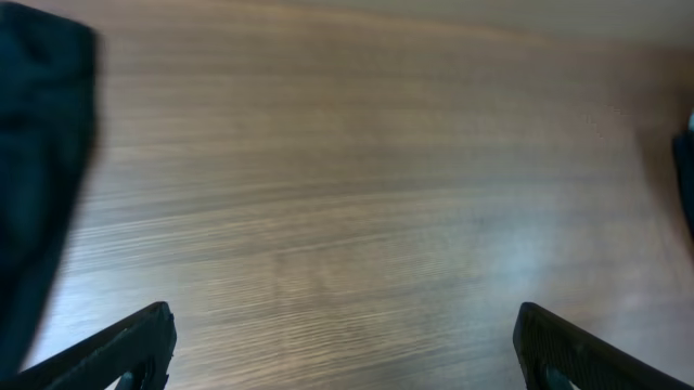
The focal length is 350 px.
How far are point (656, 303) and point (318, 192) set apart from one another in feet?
1.352

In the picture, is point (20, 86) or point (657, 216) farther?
point (657, 216)

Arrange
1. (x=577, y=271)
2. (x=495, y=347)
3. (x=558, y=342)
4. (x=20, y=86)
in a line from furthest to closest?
(x=577, y=271)
(x=495, y=347)
(x=20, y=86)
(x=558, y=342)

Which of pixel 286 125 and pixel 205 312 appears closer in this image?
pixel 205 312

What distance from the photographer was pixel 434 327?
32.2cm

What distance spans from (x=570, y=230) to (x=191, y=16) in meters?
0.478

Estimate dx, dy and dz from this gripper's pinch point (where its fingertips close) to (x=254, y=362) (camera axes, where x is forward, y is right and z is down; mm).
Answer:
(179, -72, 97)

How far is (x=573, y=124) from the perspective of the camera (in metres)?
0.465

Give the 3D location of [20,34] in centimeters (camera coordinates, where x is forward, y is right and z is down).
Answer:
(27.6, -25.9, -12.8)

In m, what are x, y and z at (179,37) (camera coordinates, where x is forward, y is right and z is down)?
(0.348, -0.168, -0.158)

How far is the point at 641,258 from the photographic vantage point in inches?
16.54

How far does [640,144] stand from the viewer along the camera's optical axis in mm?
491

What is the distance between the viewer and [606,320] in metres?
0.377

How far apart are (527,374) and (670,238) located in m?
0.510

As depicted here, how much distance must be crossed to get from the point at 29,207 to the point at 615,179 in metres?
0.610

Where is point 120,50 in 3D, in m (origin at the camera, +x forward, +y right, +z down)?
(0.328, -0.214, -0.137)

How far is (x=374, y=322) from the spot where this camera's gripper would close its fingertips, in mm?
229

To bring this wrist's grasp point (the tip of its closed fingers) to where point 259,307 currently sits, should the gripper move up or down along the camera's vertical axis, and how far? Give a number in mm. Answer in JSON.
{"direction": "down", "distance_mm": 58}

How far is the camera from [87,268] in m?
0.265

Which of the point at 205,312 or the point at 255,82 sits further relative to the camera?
the point at 255,82

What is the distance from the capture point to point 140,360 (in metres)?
0.080

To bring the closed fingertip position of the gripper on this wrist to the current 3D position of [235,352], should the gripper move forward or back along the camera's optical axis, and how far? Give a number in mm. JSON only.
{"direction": "forward", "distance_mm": 177}

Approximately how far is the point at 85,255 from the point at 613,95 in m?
0.666

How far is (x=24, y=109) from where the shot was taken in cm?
26.0

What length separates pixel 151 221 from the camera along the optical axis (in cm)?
28.7

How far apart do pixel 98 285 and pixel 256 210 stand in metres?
0.130

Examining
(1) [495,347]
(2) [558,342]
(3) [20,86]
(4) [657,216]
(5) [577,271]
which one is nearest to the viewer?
(2) [558,342]
